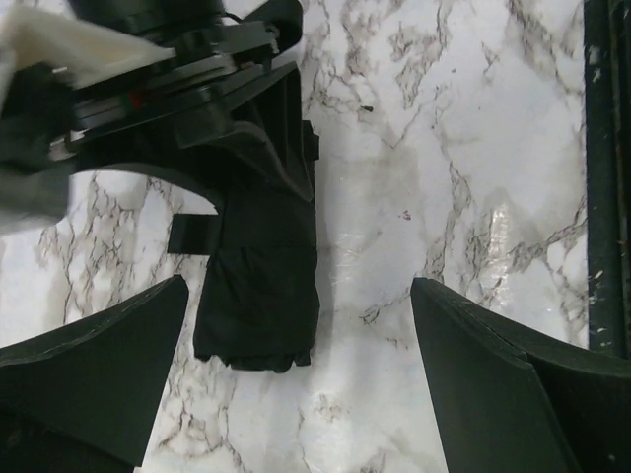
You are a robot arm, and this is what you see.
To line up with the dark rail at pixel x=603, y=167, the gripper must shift right.
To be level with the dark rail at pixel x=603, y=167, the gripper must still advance 0.11 m.
